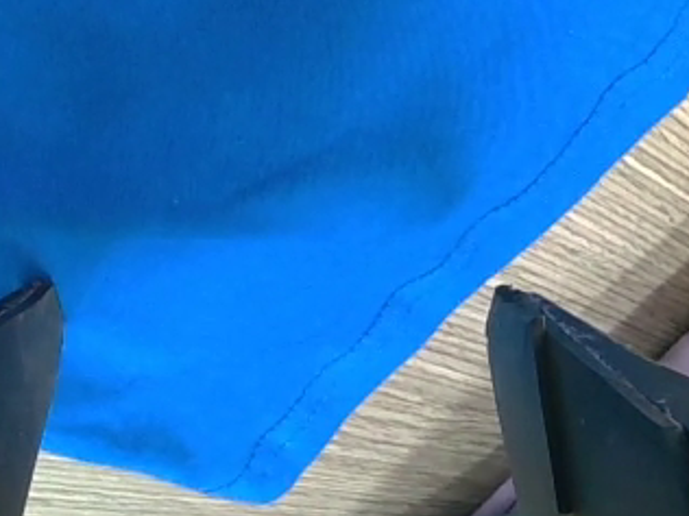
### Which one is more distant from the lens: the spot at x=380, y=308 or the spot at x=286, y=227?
The spot at x=380, y=308.

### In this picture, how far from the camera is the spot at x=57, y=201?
The camera is 0.136 m from the spot at x=57, y=201.

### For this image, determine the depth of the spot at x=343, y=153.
About 0.152 m.

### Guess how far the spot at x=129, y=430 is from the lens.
Its depth is about 0.181 m.

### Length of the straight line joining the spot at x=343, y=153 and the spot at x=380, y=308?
roughly 0.045 m

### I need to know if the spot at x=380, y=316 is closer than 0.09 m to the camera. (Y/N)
N.

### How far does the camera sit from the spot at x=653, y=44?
Maybe 0.164 m.

